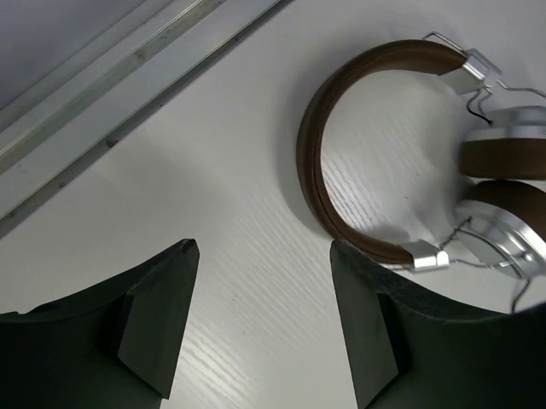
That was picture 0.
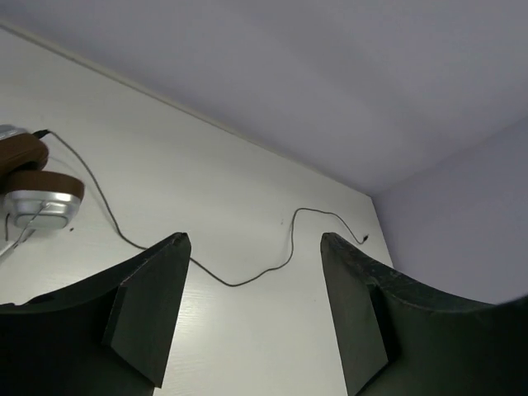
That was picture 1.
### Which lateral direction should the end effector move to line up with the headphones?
Left.

